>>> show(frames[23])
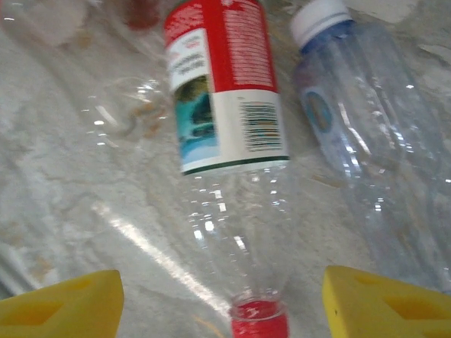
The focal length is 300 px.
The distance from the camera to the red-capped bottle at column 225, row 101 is 0.147 meters.
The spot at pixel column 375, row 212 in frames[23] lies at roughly 0.190 meters from the camera.
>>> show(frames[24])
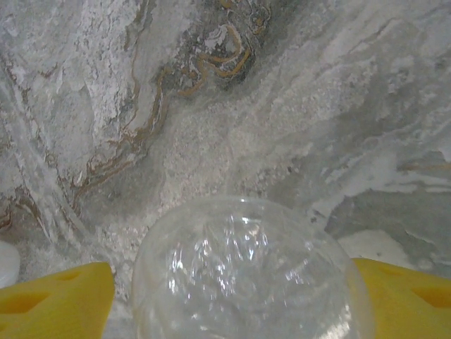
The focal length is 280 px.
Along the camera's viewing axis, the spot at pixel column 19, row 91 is 0.181 meters out.
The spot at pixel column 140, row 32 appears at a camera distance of 0.131 meters.
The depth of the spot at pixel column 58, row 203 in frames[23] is 0.232 meters.
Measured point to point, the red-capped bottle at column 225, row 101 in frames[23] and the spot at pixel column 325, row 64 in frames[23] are 0.065 meters apart.
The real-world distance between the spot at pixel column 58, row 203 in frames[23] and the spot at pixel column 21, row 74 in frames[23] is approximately 0.114 meters.
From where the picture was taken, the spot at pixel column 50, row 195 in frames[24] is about 0.187 meters away.
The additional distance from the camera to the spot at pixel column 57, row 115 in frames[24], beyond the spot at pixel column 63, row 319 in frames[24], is 0.101 meters.
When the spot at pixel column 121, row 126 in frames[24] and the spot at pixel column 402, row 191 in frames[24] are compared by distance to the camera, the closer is the spot at pixel column 402, row 191 in frames[24].
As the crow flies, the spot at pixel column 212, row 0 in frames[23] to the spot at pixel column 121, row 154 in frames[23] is 0.127 meters.
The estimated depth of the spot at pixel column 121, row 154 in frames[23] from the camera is 0.224 meters.
